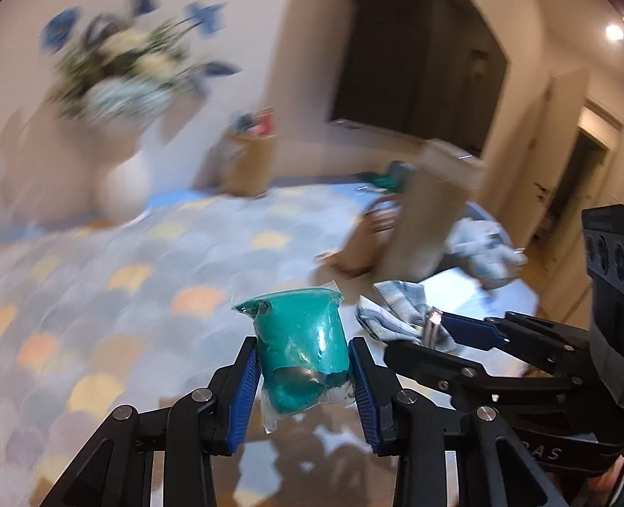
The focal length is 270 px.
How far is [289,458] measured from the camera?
160mm

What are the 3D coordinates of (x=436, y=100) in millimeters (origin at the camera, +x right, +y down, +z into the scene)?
(339, -422, 605)

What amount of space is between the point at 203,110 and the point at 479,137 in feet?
3.407

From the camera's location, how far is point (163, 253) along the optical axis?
303mm

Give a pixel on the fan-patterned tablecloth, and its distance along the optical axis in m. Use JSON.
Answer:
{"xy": [129, 297], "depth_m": 0.239}

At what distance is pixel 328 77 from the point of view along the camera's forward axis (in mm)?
500

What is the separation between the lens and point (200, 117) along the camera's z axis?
1.327 ft

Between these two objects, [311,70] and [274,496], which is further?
[311,70]

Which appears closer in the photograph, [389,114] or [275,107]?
[275,107]

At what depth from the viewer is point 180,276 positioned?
28.3 centimetres

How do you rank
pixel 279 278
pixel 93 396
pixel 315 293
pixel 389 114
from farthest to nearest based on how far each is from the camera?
pixel 389 114, pixel 279 278, pixel 93 396, pixel 315 293

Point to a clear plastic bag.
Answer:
(301, 346)

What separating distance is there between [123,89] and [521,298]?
0.754 metres

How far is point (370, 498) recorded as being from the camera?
5.46 inches

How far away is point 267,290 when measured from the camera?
0.984ft

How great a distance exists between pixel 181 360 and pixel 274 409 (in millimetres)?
158

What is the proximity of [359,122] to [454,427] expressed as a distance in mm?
546

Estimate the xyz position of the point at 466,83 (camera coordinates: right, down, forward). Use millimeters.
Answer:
(494, -554, 640)

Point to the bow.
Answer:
(399, 315)

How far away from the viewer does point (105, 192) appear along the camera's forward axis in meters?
0.289
